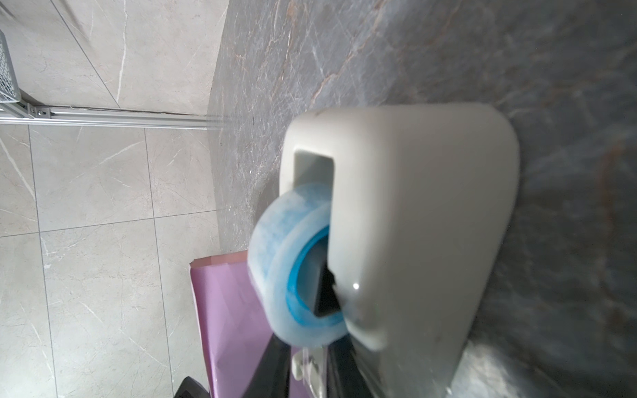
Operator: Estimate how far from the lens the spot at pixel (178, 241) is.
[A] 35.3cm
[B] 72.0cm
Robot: B
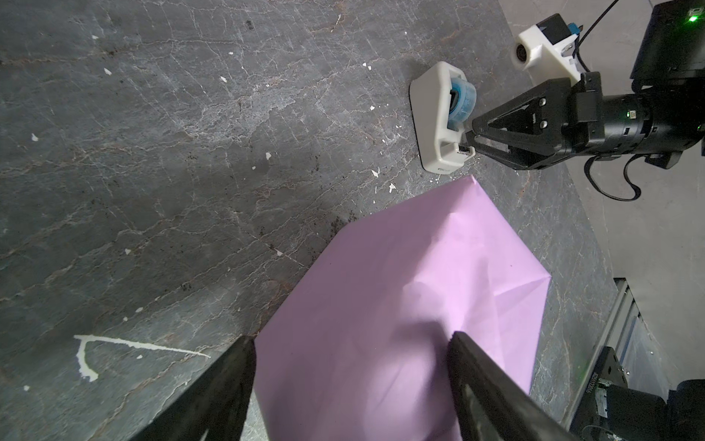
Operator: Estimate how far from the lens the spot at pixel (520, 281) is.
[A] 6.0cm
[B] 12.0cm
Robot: B
